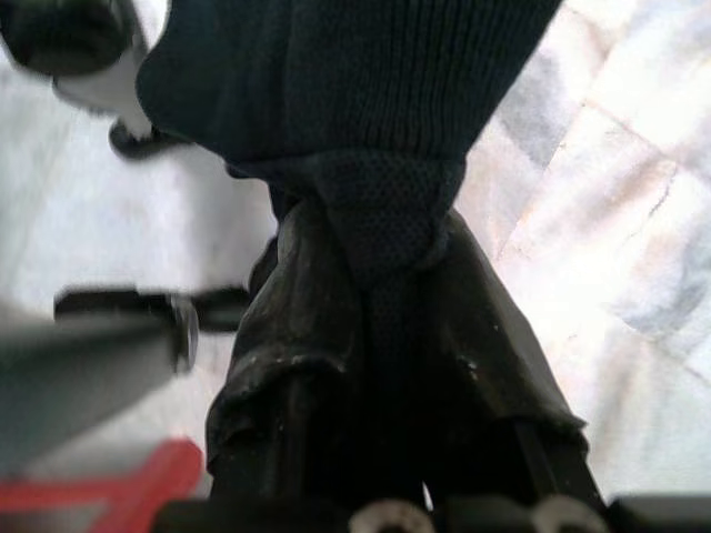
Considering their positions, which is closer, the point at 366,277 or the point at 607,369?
the point at 366,277

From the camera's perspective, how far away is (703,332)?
724 millimetres

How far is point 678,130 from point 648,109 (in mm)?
60

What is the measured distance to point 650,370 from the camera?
0.720m

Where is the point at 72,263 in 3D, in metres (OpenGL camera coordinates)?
(-0.410, -0.005, -0.647)

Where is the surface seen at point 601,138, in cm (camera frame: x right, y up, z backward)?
(38.2, 19.0, -69.6)

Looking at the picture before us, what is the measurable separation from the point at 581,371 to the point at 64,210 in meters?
0.818

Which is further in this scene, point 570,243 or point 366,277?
point 570,243

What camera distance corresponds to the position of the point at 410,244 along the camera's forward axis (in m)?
0.060

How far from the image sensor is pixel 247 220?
66.7 cm

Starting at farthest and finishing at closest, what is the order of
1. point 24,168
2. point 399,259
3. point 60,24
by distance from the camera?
point 24,168 > point 60,24 > point 399,259

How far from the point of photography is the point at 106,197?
649mm

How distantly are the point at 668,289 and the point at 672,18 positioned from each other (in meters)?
0.423

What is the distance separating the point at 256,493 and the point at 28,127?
751 mm

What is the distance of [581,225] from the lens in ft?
2.296

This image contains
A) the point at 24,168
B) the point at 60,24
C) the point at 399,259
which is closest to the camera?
the point at 399,259

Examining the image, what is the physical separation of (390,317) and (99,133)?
0.723 metres

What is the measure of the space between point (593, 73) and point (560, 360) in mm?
449

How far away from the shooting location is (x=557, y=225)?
0.697m

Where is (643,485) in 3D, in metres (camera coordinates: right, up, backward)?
(0.469, -0.368, -0.729)

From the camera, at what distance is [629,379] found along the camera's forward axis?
0.718m

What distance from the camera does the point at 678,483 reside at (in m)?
0.733

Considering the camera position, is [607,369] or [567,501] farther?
[607,369]
